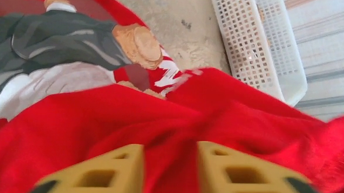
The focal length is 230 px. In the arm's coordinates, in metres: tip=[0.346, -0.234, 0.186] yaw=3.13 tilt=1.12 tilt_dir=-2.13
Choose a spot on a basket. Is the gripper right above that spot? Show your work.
Basket: at (256, 18)
Spot straight below the gripper: (52, 159)
Error right in the image ~ 0.307 m
Error up in the image ~ 0.263 m
Image right, in the arm's axes = (cos(yaw), sin(yaw)) = (cos(3.13), sin(3.13)) = (-1.000, 0.012)
Image up, in the arm's axes = (-sin(yaw), cos(yaw)) = (-0.012, -1.000)
Move = error right * image right + error up * image up = 0.307 * (-1.000, 0.012) + 0.263 * (-0.012, -1.000) = (-0.310, -0.259) m
Goal = tip + move = (0.346, -0.234) + (-0.310, -0.259) = (0.036, -0.493) m
Distance to move = sqrt((-0.310)**2 + (-0.259)**2) = 0.404 m
Lined up (within 0.02 m)? 0.404 >= 0.02, so no
